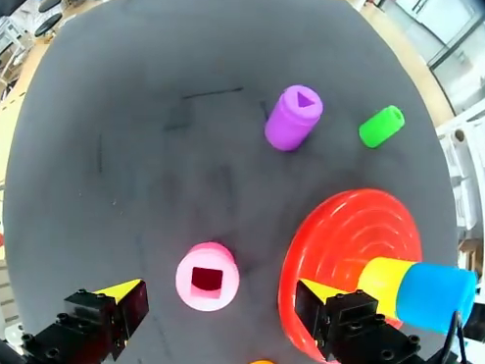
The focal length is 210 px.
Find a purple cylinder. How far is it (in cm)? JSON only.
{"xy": [297, 111], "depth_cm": 12.3}
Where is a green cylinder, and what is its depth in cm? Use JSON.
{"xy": [384, 124], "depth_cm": 14.2}
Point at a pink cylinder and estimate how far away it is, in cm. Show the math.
Location: (206, 278)
Endpoints: (175, 276), (238, 276)
Apparent size = 238 - 175 = 63 px
Real size: about 3.5 cm
Depth = focal length * real size / apparent size = 210 * 3.5 / 63 = 11.7 cm
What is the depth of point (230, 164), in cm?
16.7
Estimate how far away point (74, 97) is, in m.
0.17
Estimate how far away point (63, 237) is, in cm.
15.5
